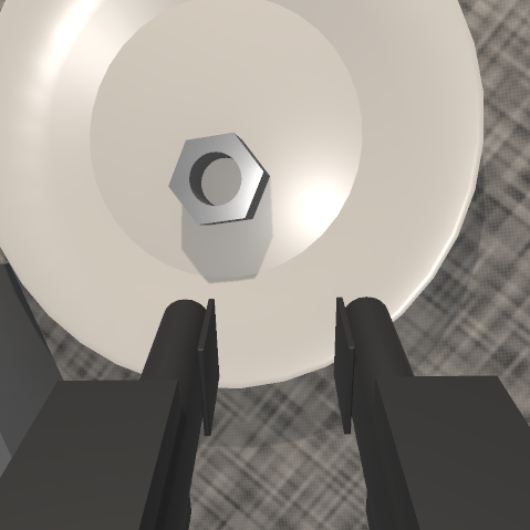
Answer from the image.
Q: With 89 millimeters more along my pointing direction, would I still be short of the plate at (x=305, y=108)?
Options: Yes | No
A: Yes
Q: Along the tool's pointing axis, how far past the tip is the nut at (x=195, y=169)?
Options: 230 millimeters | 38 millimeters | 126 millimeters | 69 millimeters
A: 126 millimeters
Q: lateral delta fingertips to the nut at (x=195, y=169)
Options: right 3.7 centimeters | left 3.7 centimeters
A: left 3.7 centimeters
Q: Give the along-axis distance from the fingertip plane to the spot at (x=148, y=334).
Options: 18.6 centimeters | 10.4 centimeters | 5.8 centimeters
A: 10.4 centimeters
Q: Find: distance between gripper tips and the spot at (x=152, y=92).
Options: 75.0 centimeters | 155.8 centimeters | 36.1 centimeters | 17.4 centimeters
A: 17.4 centimeters
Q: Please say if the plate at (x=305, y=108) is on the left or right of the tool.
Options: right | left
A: right
